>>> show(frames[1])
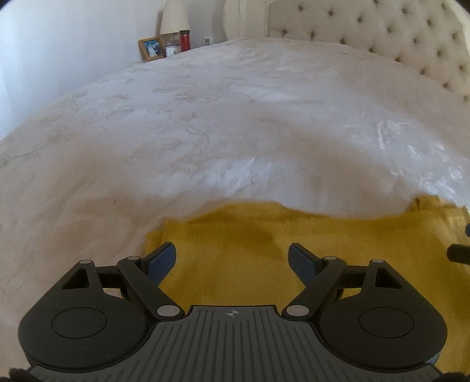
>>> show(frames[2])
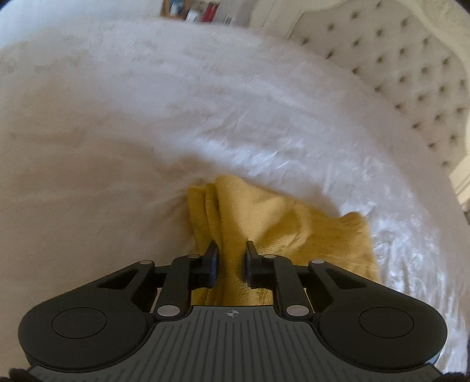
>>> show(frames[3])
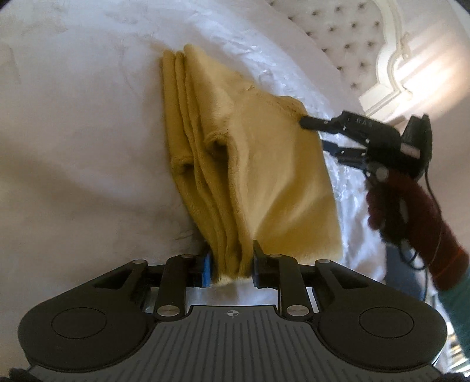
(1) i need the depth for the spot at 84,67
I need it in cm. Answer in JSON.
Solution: {"result_cm": 11.5}
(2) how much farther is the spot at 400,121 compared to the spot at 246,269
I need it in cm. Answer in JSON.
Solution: {"result_cm": 105.2}
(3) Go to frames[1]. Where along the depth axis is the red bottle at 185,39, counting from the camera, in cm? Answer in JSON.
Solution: {"result_cm": 90.7}
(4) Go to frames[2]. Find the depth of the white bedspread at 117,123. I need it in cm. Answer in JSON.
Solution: {"result_cm": 17.3}
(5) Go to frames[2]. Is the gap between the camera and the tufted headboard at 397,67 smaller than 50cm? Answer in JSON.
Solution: {"result": false}
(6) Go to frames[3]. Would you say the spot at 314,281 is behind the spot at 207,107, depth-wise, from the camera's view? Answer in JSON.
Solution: {"result": false}
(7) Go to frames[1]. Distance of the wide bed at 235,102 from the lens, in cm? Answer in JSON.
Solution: {"result_cm": 33.1}
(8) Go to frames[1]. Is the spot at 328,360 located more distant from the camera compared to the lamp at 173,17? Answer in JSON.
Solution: {"result": false}
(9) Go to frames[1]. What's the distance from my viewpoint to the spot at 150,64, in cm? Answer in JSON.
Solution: {"result_cm": 51.1}
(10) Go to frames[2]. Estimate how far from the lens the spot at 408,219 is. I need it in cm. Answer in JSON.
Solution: {"result_cm": 34.6}
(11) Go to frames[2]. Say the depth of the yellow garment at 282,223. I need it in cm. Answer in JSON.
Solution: {"result_cm": 16.8}
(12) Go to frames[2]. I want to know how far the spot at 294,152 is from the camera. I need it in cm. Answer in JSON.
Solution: {"result_cm": 26.7}
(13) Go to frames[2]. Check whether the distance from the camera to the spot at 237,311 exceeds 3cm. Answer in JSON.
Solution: {"result": true}
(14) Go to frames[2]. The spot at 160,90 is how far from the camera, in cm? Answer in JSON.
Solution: {"result_cm": 22.9}
